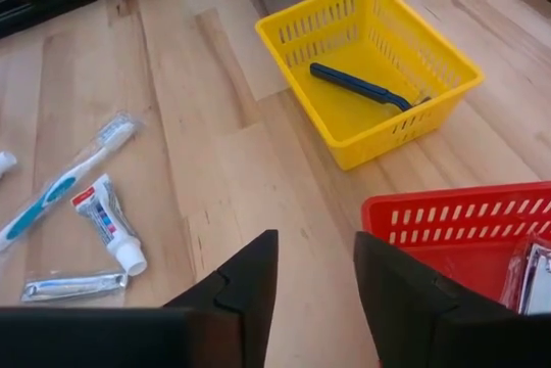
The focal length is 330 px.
When the silver packet @ <95, 285> and the silver nail clipper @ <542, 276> are slid together sideways, which edge of the silver packet @ <95, 285> makes contact, left or right? -> right
Hit the silver nail clipper sideways toward the farthest side edge of the frame. Which way is that, right or left? -> left
To move the silver packet @ <95, 285> to the centre of the picture, should it be slid left or right? -> right
